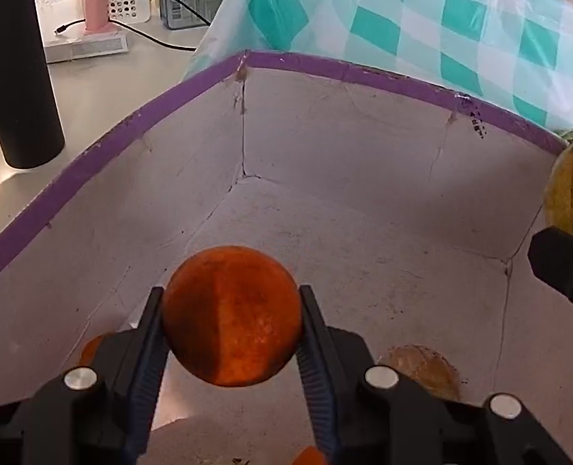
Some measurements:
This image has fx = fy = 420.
The camera is separated from the tall black flask at (x=7, y=55) by 26.5 cm.
The camera sees point (x=340, y=414) at a depth of 7.4 cm.
Point (x=180, y=322) has a depth from the camera of 9.9 cm.
The camera sees point (x=349, y=117) at a depth of 29.6 cm.
With point (x=331, y=114) set to zero depth, point (x=64, y=64) sits at 20.7 cm.
Taking depth into account, the tall black flask at (x=7, y=55) and point (x=180, y=322) are 30.7 cm apart.
Along the camera's viewing axis, point (x=136, y=139) is 22.4 cm out.
